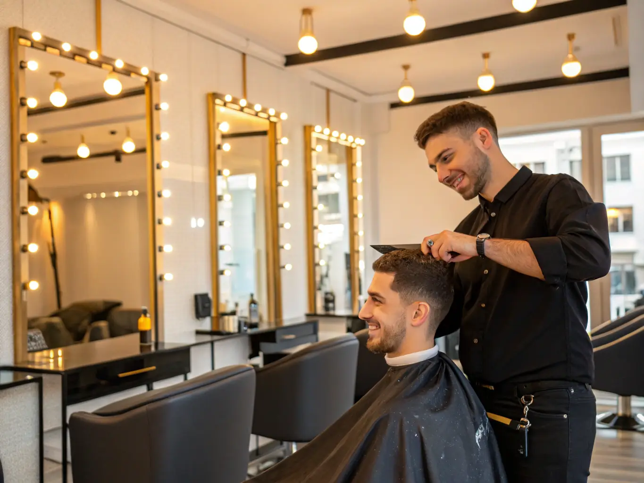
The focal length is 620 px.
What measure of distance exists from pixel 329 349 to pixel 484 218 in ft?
4.31

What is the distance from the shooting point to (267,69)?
14.5 ft

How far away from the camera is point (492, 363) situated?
4.55 feet

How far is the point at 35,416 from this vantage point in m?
2.48

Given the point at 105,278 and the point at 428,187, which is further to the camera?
the point at 428,187

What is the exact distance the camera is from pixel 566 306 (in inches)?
53.0

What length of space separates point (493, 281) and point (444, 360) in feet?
0.74

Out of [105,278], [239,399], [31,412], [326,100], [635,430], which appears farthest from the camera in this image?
[326,100]

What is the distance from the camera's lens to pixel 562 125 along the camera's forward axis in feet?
17.8

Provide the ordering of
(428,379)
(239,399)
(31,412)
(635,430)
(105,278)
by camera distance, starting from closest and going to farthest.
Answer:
1. (428,379)
2. (239,399)
3. (31,412)
4. (105,278)
5. (635,430)

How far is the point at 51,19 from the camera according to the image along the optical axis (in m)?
2.86

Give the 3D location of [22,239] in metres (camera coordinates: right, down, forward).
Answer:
(-1.30, -0.01, 2.68)

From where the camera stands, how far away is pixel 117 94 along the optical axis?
10.5ft

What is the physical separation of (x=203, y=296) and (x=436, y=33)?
2.22m

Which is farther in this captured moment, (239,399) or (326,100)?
(326,100)

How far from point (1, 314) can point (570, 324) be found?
229 cm

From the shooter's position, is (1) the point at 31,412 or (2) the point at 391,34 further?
(2) the point at 391,34

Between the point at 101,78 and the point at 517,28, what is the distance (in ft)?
8.31

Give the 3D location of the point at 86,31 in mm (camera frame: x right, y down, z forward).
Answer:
(-1155, -1031, 3029)

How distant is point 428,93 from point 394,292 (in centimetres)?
453

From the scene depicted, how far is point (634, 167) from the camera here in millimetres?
5242

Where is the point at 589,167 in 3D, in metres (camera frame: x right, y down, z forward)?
(2.34, -0.64, 5.39)

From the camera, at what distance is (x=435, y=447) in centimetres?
131
